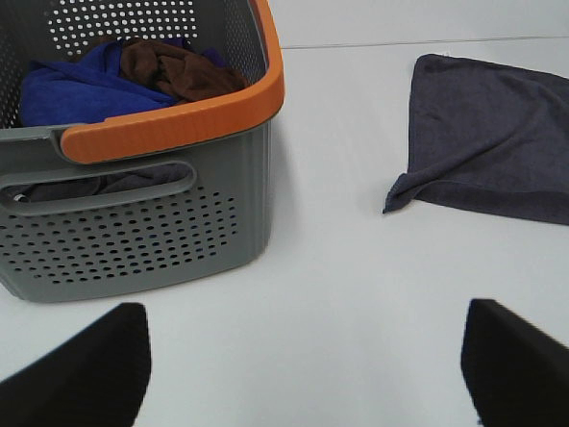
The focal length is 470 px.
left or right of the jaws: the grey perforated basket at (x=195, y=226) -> Relative to my fingers, the grey perforated basket at (x=195, y=226) is on my left.
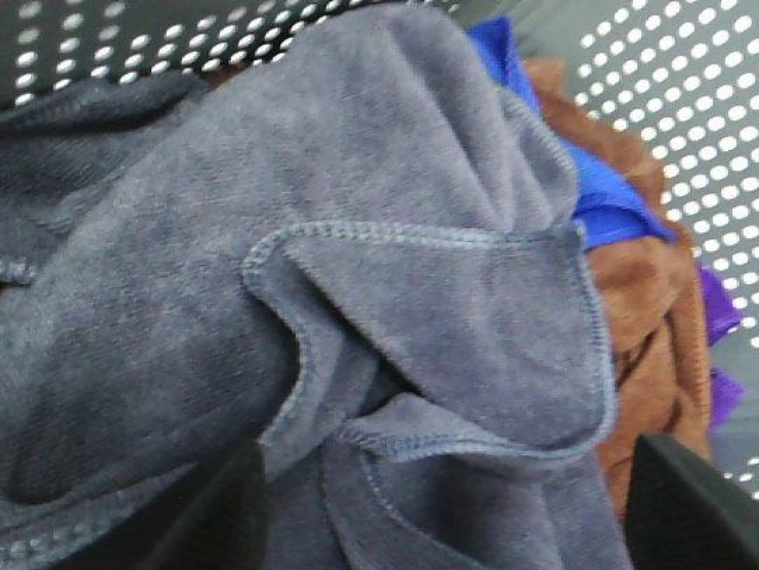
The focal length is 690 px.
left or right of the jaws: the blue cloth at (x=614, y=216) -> Relative to my fingers, the blue cloth at (x=614, y=216) is on my right.
